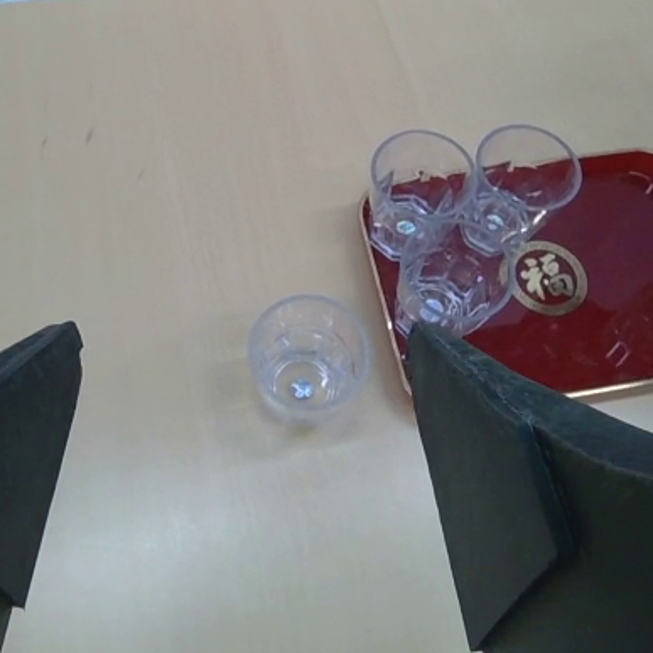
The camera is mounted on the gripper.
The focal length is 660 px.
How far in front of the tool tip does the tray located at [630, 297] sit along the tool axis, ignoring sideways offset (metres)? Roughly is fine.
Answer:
0.17 metres
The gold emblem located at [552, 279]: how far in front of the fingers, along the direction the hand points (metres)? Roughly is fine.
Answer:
0.19 metres
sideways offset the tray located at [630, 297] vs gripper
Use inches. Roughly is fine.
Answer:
10 inches to the right
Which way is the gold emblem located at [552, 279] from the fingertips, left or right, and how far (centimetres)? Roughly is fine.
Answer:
20 centimetres to the right
